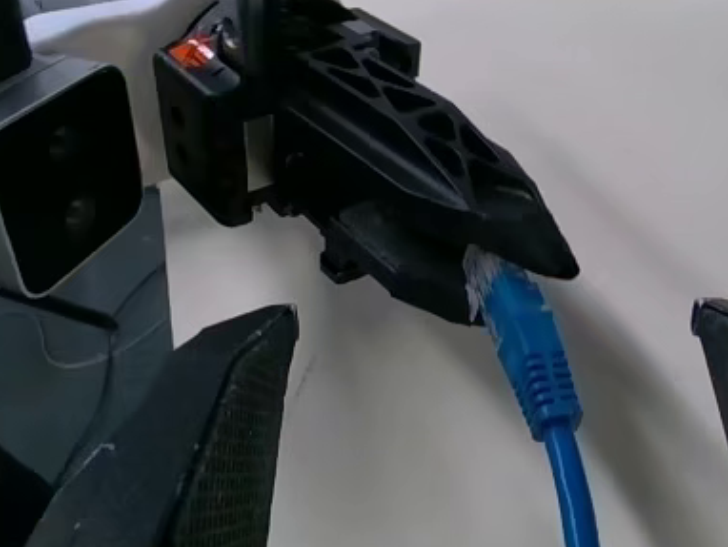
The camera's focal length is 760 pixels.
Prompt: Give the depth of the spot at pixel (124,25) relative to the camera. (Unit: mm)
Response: 176 millimeters

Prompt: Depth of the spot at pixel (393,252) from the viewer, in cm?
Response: 15.8 centimeters

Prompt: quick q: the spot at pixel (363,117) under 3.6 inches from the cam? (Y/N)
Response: N

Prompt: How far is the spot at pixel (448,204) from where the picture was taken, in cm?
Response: 13.7 centimeters

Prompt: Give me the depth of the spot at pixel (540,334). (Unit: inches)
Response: 5.3 inches

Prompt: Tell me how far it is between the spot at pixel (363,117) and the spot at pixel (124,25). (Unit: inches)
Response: 2.5 inches

